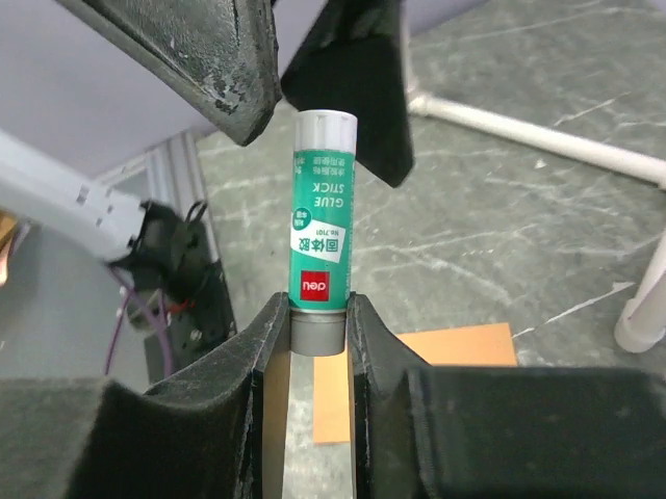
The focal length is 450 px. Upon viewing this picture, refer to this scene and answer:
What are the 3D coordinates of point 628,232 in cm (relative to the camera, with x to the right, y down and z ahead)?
(32.7, -1.9, 49.0)

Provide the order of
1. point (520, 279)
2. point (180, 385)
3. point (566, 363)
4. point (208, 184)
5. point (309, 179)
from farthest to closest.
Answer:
point (208, 184) > point (520, 279) > point (566, 363) > point (309, 179) > point (180, 385)

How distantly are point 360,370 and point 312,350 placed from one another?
0.055 metres

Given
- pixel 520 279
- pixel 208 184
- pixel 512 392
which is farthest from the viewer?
pixel 208 184

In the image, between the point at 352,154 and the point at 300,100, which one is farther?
the point at 300,100

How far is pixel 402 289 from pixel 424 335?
63 mm

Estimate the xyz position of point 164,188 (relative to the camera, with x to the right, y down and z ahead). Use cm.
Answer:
(-27.1, -9.8, 73.2)

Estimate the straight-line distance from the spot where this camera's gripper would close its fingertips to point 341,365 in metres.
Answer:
0.381

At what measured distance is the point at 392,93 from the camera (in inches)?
6.92

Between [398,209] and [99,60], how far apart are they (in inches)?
18.54

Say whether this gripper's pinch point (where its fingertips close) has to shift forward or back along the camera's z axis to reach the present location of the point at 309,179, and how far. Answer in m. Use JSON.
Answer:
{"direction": "back", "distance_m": 0.018}

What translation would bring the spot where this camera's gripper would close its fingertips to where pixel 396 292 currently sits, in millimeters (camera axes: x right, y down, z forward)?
(79, 33, 388)

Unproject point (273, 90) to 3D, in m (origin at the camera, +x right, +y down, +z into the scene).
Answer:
(-0.013, -0.035, 0.099)

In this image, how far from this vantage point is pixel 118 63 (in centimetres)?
65.2

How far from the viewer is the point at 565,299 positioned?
47.7cm

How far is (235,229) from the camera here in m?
0.655

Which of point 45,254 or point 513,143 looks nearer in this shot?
point 513,143

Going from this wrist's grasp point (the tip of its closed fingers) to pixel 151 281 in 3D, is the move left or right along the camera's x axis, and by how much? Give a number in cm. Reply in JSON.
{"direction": "left", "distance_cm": 20.7}

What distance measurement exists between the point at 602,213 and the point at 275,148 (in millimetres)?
461

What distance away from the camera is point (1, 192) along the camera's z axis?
399 mm

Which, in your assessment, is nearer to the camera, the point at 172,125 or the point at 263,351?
the point at 263,351

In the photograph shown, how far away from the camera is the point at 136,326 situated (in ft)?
2.013

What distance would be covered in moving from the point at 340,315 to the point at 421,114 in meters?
0.570

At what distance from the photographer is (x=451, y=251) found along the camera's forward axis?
541 mm

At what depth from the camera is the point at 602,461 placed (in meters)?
0.029

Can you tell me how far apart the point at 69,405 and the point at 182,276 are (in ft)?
1.812

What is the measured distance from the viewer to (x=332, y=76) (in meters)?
0.188
